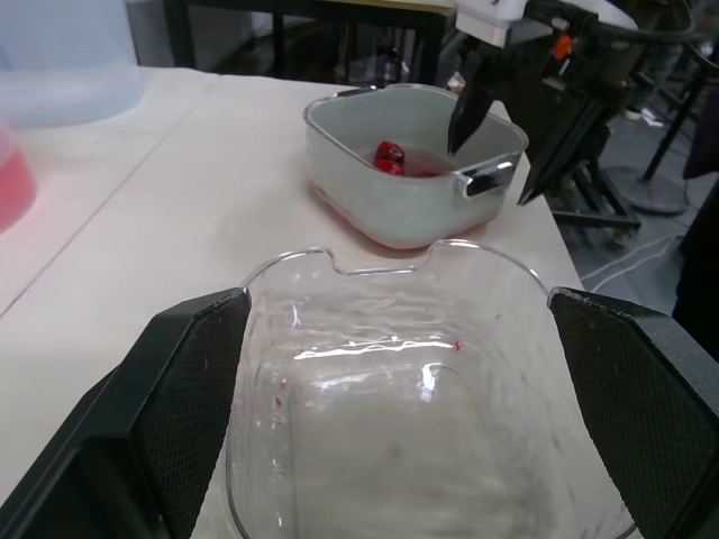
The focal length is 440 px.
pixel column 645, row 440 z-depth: 0.067 metres
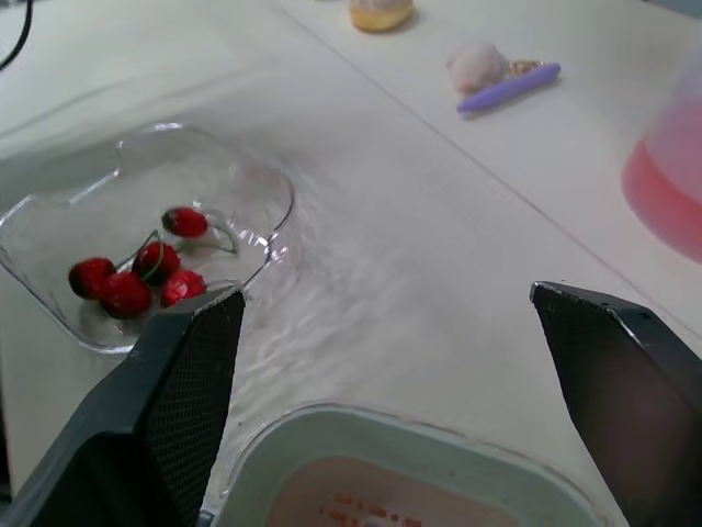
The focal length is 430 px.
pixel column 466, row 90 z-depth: 0.431 metres
